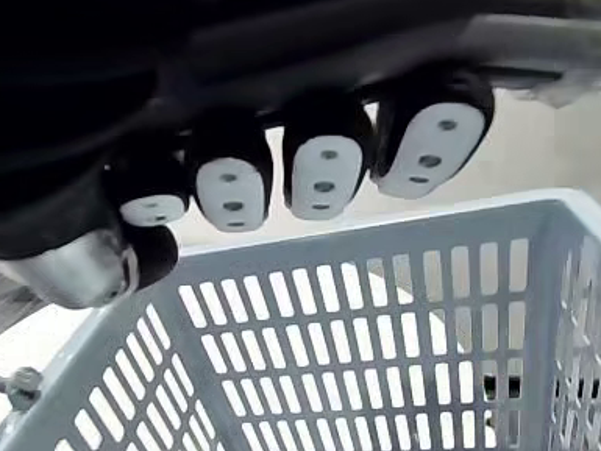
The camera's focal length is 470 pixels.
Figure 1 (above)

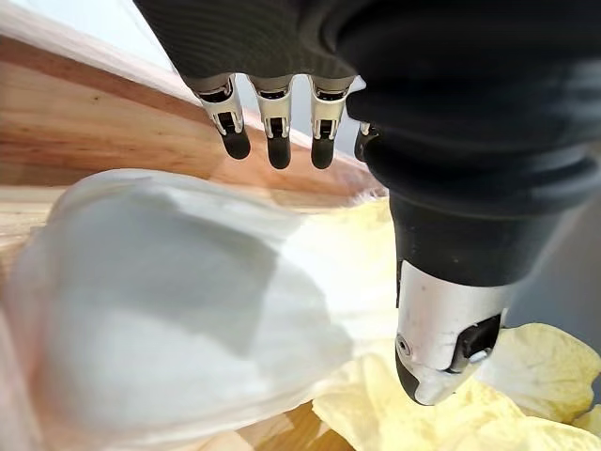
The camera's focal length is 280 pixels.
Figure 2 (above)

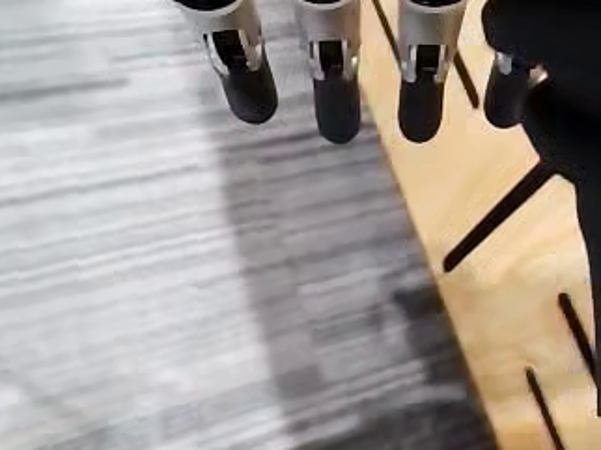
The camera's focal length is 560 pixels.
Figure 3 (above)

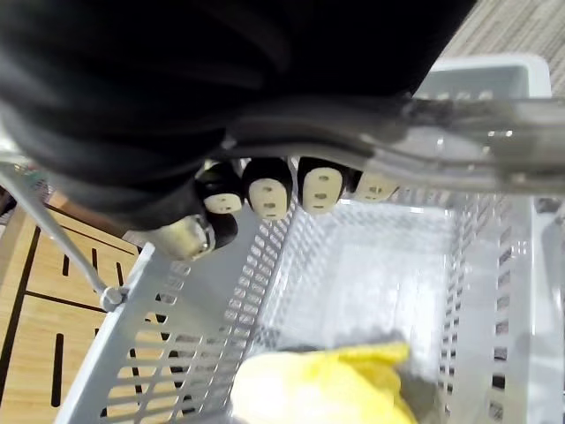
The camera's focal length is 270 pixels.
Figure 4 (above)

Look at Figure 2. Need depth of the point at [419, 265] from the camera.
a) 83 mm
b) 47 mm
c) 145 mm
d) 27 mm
a) 83 mm
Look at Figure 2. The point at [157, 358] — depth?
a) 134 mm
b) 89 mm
a) 134 mm
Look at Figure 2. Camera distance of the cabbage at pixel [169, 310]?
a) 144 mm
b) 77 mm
a) 144 mm
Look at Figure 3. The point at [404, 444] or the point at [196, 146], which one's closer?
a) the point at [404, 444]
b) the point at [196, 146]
a) the point at [404, 444]
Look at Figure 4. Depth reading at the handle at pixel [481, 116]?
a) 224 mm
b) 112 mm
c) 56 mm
c) 56 mm
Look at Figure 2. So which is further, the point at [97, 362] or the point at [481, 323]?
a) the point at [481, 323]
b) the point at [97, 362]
b) the point at [97, 362]
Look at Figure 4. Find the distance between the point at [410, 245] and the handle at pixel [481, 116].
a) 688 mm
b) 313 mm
b) 313 mm
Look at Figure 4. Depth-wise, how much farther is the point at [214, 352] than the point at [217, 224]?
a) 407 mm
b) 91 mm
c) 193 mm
c) 193 mm
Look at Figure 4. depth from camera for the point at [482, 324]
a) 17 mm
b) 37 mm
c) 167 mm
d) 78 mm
c) 167 mm
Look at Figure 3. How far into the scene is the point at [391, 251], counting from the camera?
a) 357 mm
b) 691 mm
b) 691 mm
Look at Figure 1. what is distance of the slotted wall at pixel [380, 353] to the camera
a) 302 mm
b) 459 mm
a) 302 mm
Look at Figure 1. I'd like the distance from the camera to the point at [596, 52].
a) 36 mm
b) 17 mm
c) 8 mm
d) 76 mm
d) 76 mm
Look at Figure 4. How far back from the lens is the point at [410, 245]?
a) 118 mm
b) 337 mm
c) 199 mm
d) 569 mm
b) 337 mm
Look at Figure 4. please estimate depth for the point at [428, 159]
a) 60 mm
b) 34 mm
a) 60 mm
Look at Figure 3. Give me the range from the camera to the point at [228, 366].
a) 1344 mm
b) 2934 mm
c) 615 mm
c) 615 mm
